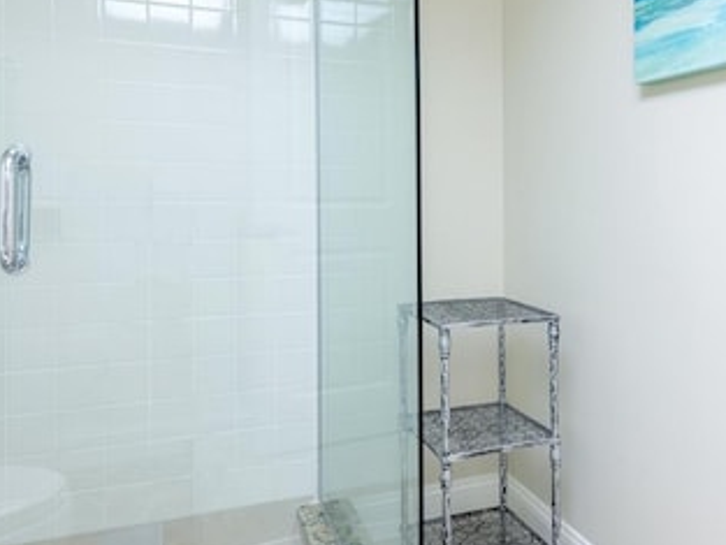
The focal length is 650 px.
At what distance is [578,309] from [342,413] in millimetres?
787

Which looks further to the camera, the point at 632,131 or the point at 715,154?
the point at 632,131

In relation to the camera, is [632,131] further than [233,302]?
No

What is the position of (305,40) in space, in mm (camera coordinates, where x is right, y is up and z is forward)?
(-176, 748, 2085)

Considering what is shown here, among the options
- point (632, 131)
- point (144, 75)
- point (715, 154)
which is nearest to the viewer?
point (715, 154)

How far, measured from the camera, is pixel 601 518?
1895 mm

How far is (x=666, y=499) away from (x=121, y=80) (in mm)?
1898

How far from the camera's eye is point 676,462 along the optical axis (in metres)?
1.56

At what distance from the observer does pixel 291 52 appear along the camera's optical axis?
82.3 inches

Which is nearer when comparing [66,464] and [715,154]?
[715,154]

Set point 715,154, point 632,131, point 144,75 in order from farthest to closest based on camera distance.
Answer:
point 144,75
point 632,131
point 715,154

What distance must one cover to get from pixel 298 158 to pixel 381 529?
1116mm

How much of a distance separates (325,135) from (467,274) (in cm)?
72

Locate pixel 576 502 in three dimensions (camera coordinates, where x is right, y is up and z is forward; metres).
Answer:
(0.67, -0.70, 2.03)

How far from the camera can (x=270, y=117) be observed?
2.11 m

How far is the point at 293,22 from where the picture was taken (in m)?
2.07

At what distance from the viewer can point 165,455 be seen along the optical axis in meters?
2.18

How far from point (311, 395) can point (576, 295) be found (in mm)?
931

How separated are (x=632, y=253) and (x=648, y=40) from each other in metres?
0.56

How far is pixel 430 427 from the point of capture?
6.69ft

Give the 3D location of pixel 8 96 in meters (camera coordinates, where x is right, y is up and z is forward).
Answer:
(-0.95, 0.49, 1.92)

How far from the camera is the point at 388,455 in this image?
176 centimetres

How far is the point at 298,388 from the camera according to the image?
2262 mm
